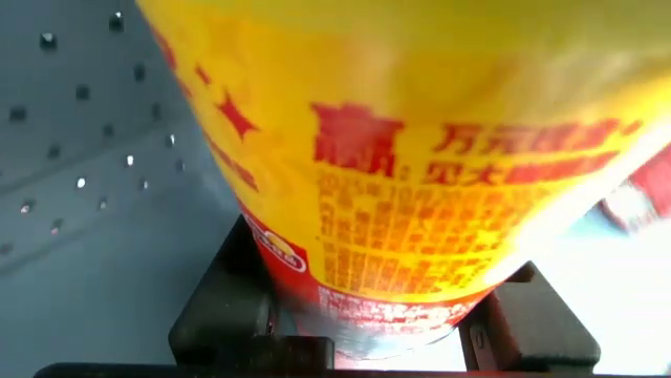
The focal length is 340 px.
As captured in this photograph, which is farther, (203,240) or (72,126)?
(203,240)

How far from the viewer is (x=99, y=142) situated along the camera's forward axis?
0.164 m

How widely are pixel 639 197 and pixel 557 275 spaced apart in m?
0.093

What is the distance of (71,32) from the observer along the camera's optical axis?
125 mm

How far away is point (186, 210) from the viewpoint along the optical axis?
212 mm

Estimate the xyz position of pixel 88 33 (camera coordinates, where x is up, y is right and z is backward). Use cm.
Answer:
(6.1, -9.0, -12.9)

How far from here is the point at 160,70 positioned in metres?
0.162

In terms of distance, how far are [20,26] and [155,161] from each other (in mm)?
90

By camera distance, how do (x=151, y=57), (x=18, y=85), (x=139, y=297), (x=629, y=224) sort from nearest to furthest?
(x=18, y=85) < (x=151, y=57) < (x=139, y=297) < (x=629, y=224)

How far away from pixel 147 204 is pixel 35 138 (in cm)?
7.4

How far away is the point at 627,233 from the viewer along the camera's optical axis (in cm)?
25.6

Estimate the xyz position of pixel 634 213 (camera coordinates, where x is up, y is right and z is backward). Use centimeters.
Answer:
(-1.3, 22.6, -25.7)

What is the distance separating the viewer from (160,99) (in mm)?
173

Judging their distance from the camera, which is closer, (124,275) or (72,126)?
(72,126)

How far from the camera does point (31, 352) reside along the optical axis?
0.167 meters

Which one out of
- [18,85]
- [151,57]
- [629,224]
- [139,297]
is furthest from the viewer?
[629,224]

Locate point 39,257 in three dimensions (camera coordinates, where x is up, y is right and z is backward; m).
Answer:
(-0.032, -0.155, -0.186)

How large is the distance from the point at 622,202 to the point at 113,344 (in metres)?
0.346

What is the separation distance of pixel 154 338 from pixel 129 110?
11.3 cm

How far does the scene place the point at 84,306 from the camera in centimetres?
17.9

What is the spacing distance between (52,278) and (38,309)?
1.5 cm

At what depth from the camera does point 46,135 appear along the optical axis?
0.475ft
